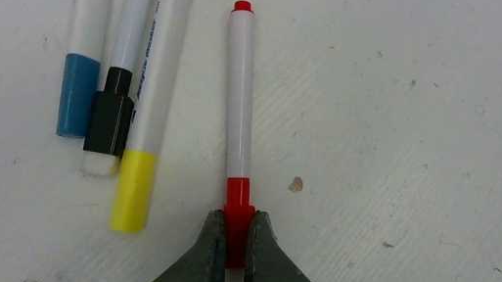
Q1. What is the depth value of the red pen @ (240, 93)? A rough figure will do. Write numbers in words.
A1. six inches

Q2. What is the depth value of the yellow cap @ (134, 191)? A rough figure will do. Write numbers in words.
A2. six inches

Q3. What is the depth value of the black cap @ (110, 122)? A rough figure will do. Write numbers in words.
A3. six inches

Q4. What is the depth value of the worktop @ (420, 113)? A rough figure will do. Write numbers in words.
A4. seven inches

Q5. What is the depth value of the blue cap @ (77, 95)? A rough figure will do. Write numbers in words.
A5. six inches

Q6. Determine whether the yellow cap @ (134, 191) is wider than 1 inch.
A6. no

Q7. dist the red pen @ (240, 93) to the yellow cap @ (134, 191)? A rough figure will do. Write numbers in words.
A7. two inches

